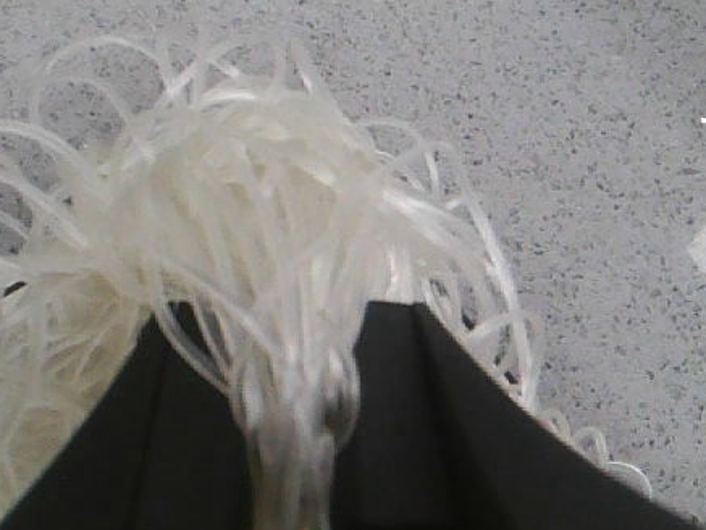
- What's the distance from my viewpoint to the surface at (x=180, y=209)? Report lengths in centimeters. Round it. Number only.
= 12
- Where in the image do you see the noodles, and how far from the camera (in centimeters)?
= (x=244, y=249), 11 centimetres
